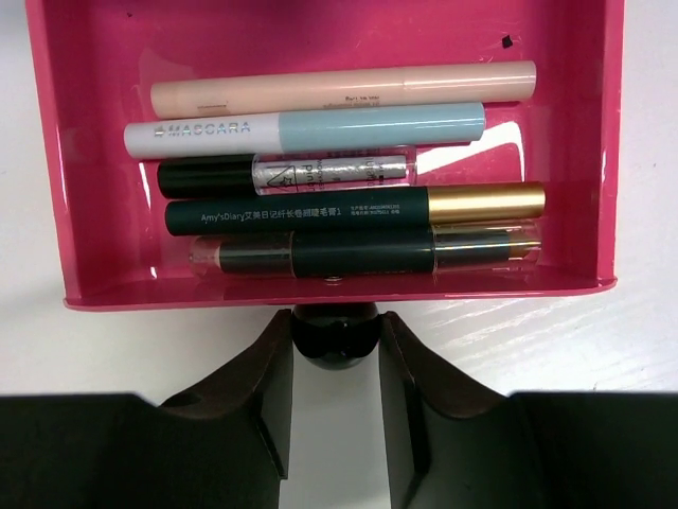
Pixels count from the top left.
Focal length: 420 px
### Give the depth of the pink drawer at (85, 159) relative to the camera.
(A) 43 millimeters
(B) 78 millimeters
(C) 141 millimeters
(C)

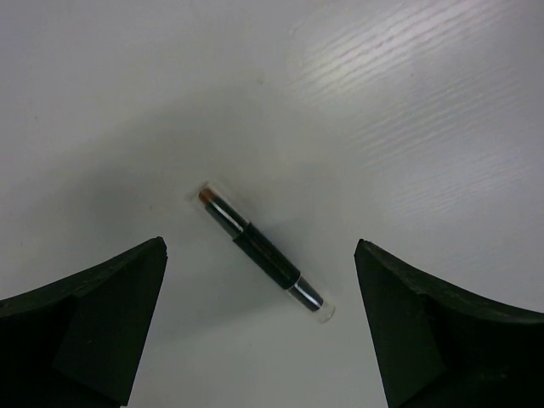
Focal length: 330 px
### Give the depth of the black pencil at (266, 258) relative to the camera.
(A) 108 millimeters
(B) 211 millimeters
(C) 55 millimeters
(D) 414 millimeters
(B)

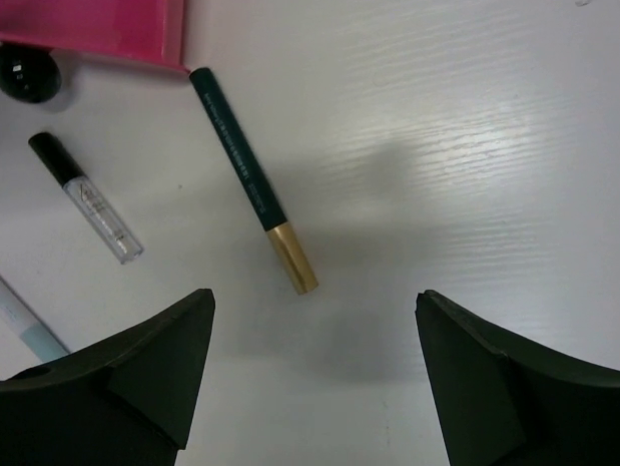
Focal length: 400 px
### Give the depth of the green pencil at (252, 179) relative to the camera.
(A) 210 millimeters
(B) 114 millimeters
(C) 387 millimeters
(A)

